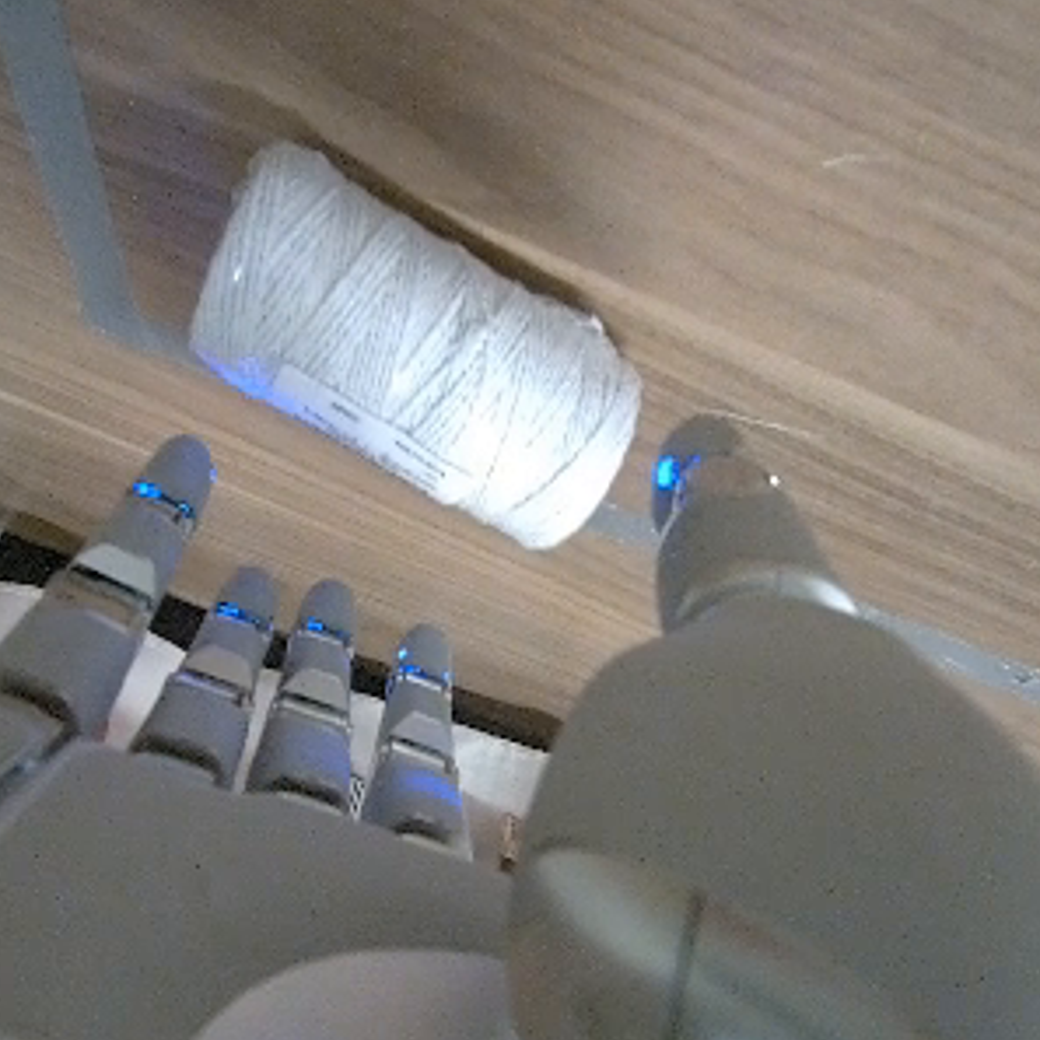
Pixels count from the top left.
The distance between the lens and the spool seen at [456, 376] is 17.0 cm.
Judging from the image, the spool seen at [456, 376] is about 9.8 cm long.
